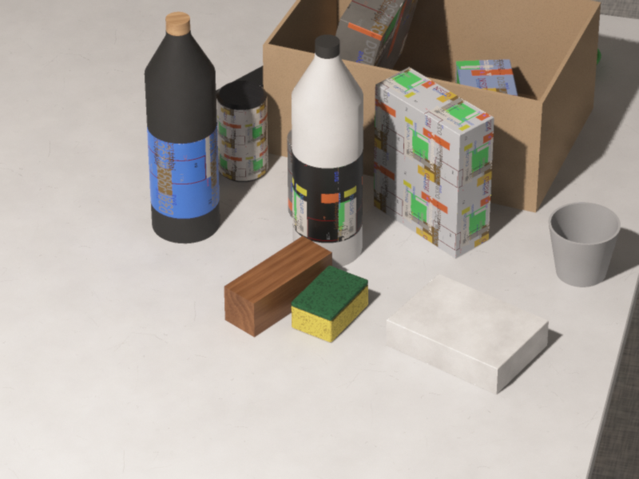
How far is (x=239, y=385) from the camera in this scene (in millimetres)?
3138

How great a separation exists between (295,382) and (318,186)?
25.9 cm

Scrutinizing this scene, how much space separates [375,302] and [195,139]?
0.301 metres

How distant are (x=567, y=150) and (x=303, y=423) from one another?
2.123 ft

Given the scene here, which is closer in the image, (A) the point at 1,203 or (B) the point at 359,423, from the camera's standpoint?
(B) the point at 359,423

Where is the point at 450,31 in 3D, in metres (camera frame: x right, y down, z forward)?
(0.179, -0.286, 3.619)

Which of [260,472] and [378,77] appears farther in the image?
[378,77]

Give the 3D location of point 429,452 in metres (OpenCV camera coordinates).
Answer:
(0.127, 0.246, 3.042)

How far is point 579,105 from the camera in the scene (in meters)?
3.523

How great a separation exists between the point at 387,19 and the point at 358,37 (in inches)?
1.84

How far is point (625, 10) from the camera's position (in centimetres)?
497.2

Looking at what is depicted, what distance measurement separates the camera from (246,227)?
339.1 centimetres

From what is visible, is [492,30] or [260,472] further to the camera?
[492,30]

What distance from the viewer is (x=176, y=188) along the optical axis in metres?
3.312

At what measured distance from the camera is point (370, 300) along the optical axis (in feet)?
10.726

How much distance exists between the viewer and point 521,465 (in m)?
3.024

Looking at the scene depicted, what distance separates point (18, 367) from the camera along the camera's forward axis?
10.388ft
